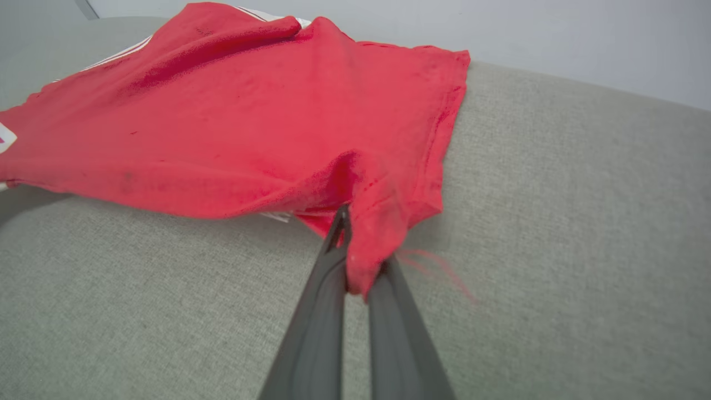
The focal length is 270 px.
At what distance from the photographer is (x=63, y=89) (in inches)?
10.76

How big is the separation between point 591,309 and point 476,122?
0.486 ft

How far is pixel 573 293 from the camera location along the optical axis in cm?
13.8

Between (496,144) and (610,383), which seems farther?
(496,144)

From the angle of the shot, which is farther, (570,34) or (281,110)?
(570,34)

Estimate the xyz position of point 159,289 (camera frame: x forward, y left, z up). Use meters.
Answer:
(0.147, 0.107, -0.051)

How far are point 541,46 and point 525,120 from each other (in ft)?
0.99

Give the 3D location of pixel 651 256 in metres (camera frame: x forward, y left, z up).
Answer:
(0.148, -0.172, -0.034)

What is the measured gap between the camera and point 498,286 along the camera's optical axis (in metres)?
0.14

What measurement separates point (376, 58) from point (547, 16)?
30.8 cm

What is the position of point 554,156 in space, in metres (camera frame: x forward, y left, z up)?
(0.196, -0.147, 0.030)

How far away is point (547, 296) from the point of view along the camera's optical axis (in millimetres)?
137

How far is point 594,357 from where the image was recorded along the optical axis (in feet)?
0.40

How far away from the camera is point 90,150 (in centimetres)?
20.5

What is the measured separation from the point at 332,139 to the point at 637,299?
19.9cm

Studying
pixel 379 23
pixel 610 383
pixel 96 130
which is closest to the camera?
pixel 610 383

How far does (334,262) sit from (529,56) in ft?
1.72

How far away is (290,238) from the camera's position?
0.525 ft

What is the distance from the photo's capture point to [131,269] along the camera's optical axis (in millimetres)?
155

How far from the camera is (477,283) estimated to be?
14.2 cm

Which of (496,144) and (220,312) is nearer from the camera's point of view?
(220,312)

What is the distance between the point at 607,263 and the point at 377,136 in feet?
0.51

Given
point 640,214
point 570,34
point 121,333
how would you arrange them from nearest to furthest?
point 121,333
point 640,214
point 570,34
